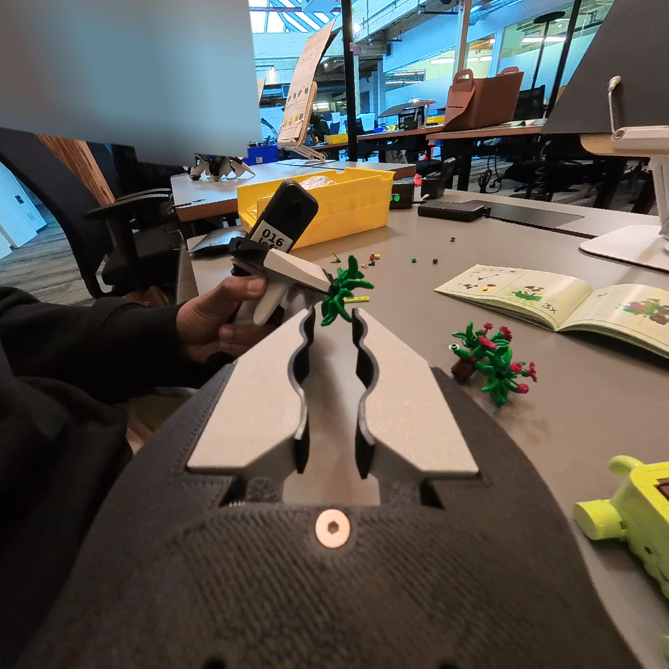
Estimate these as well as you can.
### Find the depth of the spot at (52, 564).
14.0 centimeters

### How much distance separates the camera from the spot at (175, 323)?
25.7 centimeters

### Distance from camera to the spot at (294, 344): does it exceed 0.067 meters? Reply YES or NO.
YES

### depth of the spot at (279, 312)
26.0 centimeters

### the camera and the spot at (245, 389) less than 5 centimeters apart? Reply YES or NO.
NO

